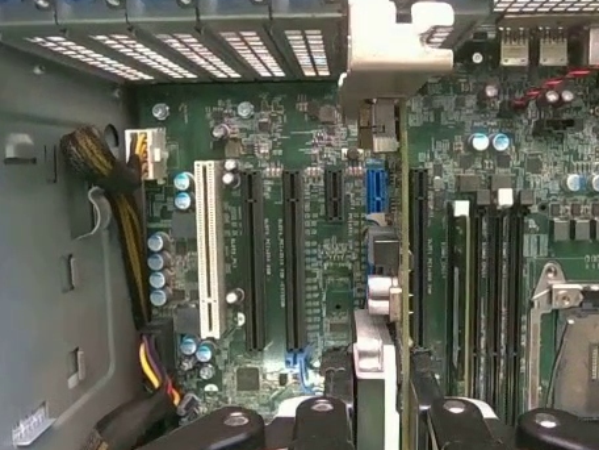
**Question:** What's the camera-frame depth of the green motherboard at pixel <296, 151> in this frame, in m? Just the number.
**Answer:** 0.255

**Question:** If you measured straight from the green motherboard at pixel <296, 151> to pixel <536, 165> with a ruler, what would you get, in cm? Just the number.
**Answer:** 11.8

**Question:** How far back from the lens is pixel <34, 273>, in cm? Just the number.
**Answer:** 19.0

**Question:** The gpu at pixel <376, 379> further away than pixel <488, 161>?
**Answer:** No.

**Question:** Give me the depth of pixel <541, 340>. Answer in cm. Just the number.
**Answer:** 25.2

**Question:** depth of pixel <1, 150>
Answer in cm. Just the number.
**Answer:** 17.1

